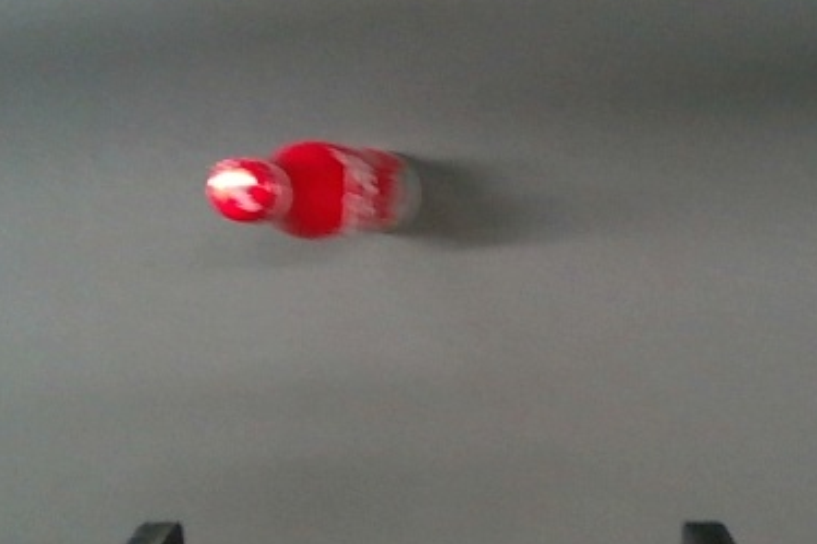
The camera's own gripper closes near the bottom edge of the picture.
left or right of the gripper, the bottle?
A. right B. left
B
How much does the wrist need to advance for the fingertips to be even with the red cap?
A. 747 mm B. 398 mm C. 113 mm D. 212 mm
D
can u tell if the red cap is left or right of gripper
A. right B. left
B
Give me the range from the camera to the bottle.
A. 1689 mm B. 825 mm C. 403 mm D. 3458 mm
C
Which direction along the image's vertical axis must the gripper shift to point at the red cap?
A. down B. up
B
